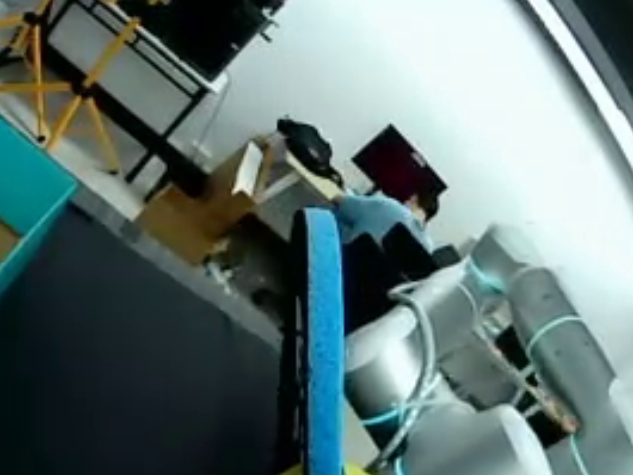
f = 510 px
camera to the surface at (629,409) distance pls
482mm.

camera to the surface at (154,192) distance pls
2938mm.

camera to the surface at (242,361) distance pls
1014mm.

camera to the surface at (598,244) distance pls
3667mm.

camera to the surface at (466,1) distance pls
2874mm.

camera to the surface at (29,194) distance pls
706mm.

